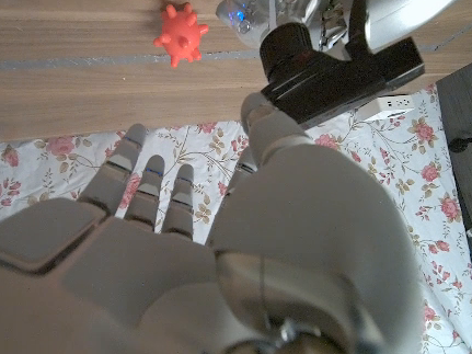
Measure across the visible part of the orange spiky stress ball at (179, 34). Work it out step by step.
Real span ≈ 4.9 cm
Opposite edges: (161, 30), (201, 39)
Apparent span = sqrt((201 - 161)^2 + (39 - 30)^2) = 41 px
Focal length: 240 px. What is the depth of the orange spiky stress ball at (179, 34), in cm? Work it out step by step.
Distance from the camera = focal length * real span / apparent span = 240 * 4.9 / 41 = 28.7 cm
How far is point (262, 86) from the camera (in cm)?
54.0
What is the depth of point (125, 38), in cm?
34.0
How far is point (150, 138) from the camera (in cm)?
64.5
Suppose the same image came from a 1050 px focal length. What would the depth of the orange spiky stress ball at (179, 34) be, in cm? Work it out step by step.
Distance from the camera = focal length * real span / apparent span = 1050 * 4.9 / 41 = 125.5 cm
